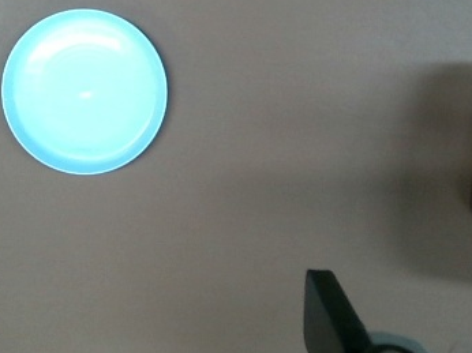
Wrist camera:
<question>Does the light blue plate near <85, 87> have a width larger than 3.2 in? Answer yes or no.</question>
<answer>yes</answer>
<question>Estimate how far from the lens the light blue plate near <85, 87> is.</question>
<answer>0.605 m</answer>
